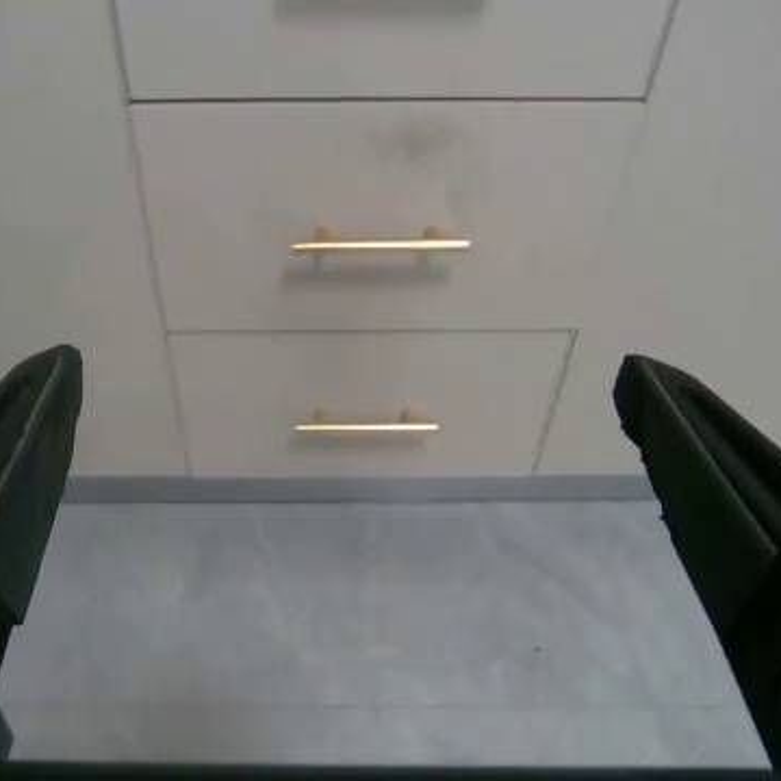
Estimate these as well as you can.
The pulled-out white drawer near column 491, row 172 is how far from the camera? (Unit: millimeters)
From the viewpoint of this photo, the pulled-out white drawer near column 491, row 172 is 566 millimeters away.
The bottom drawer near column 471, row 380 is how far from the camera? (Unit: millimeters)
From the viewpoint of this photo, the bottom drawer near column 471, row 380 is 710 millimeters away.
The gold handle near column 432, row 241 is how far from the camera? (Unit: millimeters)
From the viewpoint of this photo, the gold handle near column 432, row 241 is 606 millimeters away.
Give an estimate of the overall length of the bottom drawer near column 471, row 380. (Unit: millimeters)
Along its longest axis, the bottom drawer near column 471, row 380 measures 378 millimeters.
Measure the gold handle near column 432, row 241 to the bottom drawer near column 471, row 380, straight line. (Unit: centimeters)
The distance of the gold handle near column 432, row 241 from the bottom drawer near column 471, row 380 is about 16.7 centimeters.
